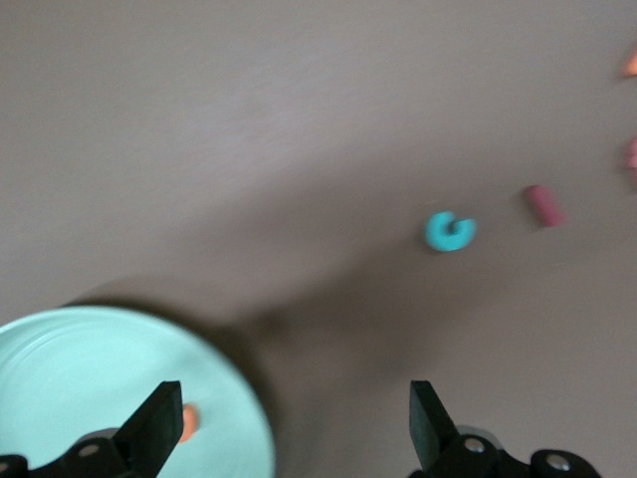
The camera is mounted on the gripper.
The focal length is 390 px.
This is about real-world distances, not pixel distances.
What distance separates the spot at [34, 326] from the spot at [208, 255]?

The straight-line distance between the spot at [34, 326] and the spot at [208, 255] is 10.3 cm.

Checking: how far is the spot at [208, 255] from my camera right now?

In this image, the depth of the spot at [208, 255] is roughly 23.0 cm.

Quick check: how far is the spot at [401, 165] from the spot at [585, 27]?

A string stretched from the spot at [401, 165] to the spot at [585, 27] would measure 12.6 cm.

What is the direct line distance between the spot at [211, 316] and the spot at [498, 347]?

The 3D distance between the spot at [211, 316] and the spot at [498, 347] comes to 18.5 cm.

